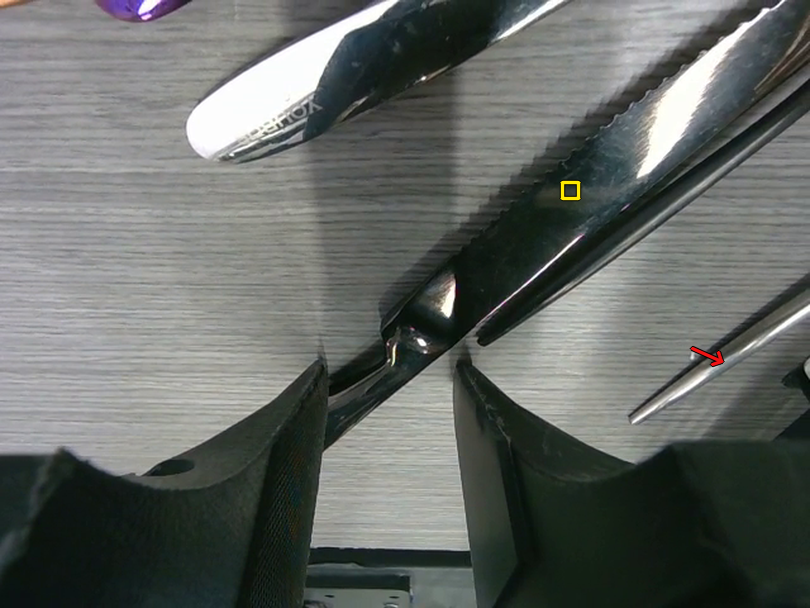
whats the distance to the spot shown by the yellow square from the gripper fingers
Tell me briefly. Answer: My estimate: 2.9in.
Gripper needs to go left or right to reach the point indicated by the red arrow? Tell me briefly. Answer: Right, that's it.
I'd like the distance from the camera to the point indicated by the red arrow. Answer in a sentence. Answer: I'd estimate 5.3in.
